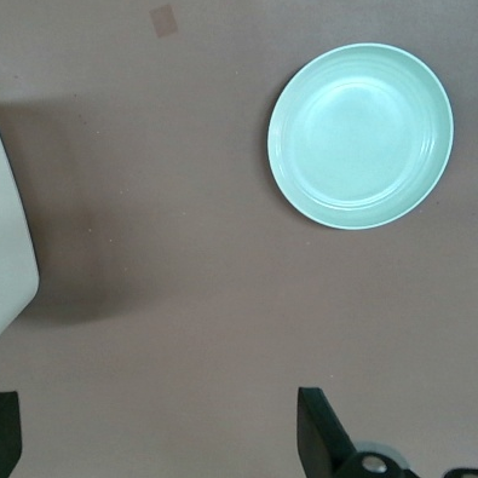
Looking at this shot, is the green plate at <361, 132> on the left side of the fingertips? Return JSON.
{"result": false}
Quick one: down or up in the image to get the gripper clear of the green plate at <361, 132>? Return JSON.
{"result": "down"}
